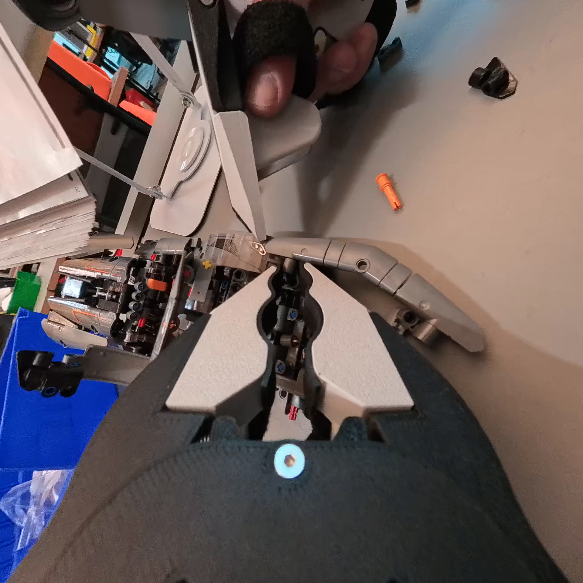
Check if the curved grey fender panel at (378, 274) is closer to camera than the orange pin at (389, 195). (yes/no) yes
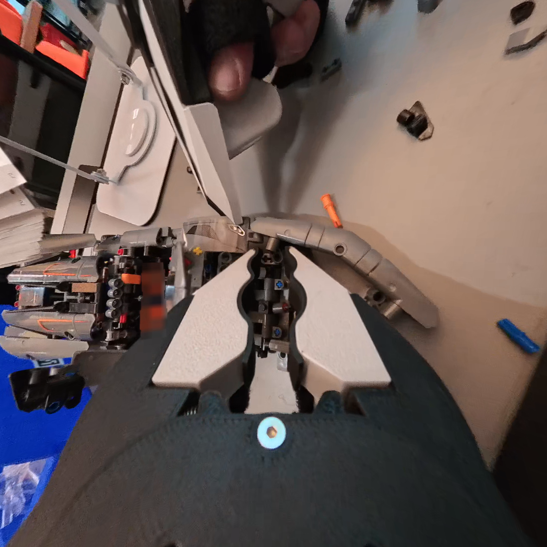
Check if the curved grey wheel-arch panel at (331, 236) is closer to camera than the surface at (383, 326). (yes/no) no
